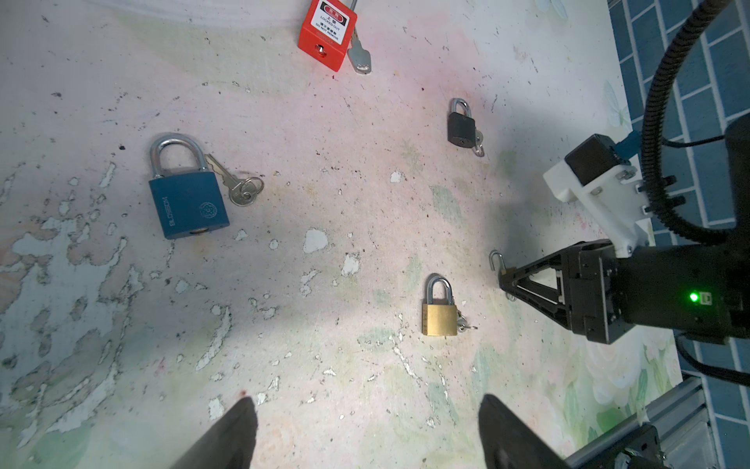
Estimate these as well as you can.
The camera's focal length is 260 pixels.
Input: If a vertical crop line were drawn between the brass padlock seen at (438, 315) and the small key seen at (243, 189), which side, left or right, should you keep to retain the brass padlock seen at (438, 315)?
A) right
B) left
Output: A)
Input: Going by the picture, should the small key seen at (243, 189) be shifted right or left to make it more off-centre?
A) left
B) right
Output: A)
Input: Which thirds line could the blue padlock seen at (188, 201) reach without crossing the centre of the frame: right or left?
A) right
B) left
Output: B)
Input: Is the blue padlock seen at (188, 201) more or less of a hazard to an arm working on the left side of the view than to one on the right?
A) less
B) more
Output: B)
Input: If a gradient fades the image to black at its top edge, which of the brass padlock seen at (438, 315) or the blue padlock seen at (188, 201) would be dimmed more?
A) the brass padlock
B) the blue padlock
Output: B)
